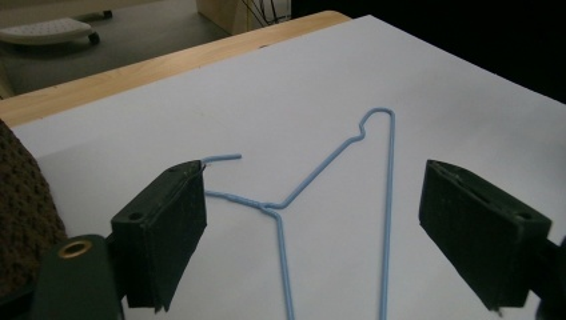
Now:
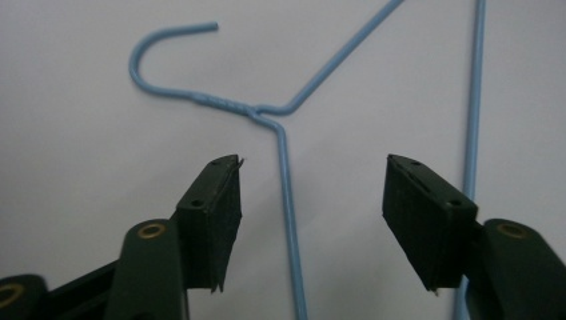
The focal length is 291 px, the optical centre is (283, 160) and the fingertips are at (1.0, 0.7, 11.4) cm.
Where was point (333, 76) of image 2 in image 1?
[309, 187]
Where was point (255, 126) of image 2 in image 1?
[263, 215]
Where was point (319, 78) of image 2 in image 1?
[301, 187]
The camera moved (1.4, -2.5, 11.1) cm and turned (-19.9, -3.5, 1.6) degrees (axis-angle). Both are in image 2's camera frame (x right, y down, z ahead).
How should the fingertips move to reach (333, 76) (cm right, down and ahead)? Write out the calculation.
In image 1: (309, 187)
Lens distortion: small
With the camera's turn undone = (309, 187) rotated by (19.9, 3.5, -1.6) degrees = (328, 83)
Shift in y = 83 − 76 = 7 px, too small to triangulate
Depth by eye ≈ 17.2 cm
Right of the camera = (x − centre x) × depth ÷ focal length = (333 − 283) × 17.2 ÷ 291 = 3.0 cm
Down from the camera = (y − centre y) × depth ÷ focal length = (76 − 160) × 17.2 ÷ 291 = -5.0 cm
From the fingertips = (right, down, depth) − fingertips = (3.0, -5.0, 17.2) − (1.0, 0.7, 11.4) = (2.0, -5.7, 5.8) cm
Between the fingers? no
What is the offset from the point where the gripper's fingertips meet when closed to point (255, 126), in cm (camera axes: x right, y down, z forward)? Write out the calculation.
In image 1: (263, 215)
Lens distortion: small
With the camera's turn undone = (263, 215) rotated by (19.9, 3.5, -1.6) degrees = (281, 113)
Shift in x = 281 − 255 = 26 px
Pixels from centre = 281 − 283 = -2 px
Depth = (focal length × move right − pixels from centre × move ahead) ÷ shift = (291 × 1.4 − (-2) × 11.1) ÷ 26 = (407.4 − (-22.2)) ÷ 26 = 429.6 ÷ 26 = 16.5 cm
Right of the camera = (x − centre x) × depth ÷ focal length = (255 − 283) × 16.5 ÷ 291 = -1.6 cm
Down from the camera = (y − centre y) × depth ÷ focal length = (126 − 160) × 16.5 ÷ 291 = -1.9 cm
From the fingertips = (right, down, depth) − fingertips = (-1.6, -1.9, 16.5) − (1.0, 0.7, 11.4) = (-2.6, -2.6, 5.1) cm
Between the fingers? no
